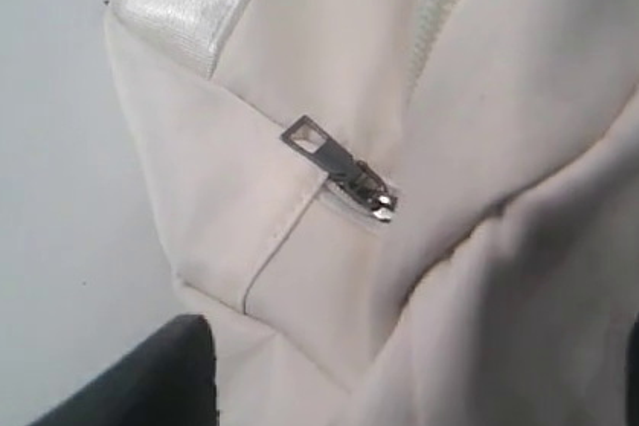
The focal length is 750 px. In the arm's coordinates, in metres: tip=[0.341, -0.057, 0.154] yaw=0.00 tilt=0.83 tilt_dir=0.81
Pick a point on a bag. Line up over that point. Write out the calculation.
Bag: pixel (450, 129)
Going straight down, the gripper lands at: (421, 369)
Gap right in the picture ≈ 0.004 m
Gap up in the picture ≈ 0.040 m
Picture right, in the arm's axes = (cos(yaw), sin(yaw)) = (cos(0.00), sin(0.00)) = (1.000, 0.000)
Picture up, in the arm's axes = (-sin(yaw), cos(yaw)) = (0.000, 1.000)
Move = gap right · picture right + gap up · picture up = 0.004 · (1.000, 0.000) + 0.040 · (0.000, 1.000) = (0.004, 0.040) m
New position = tip + move = (0.341, -0.057) + (0.004, 0.040) = (0.345, -0.017) m
Length of the move = √(0.004² + 0.040²) = 0.040 m
Lined up to begin with (within 0.02 m)? 0.040 ≥ 0.02, so no
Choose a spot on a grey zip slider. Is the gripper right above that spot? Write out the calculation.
Grey zip slider: pixel (304, 136)
Going straight down, the gripper lands at: (421, 369)
Gap right in the picture ≈ 0.029 m (measured in the arm's xy plane; from this camera angle, the point appears left of the landing spot)
Gap up in the picture ≈ 0.063 m
Picture right, in the arm's axes = (cos(yaw), sin(yaw)) = (cos(0.00), sin(0.00)) = (1.000, 0.000)
Picture up, in the arm's axes = (-sin(yaw), cos(yaw)) = (0.000, 1.000)
Move = gap right · picture right + gap up · picture up = 0.029 · (1.000, 0.000) + 0.063 · (0.000, 1.000) = (0.029, 0.063) m
New position = tip + move = (0.341, -0.057) + (0.029, 0.063) = (0.370, 0.006) m
Length of the move = √(0.029² + 0.063²) = 0.069 m
Lined up (within 0.02 m)? 0.069 ≥ 0.02, so no
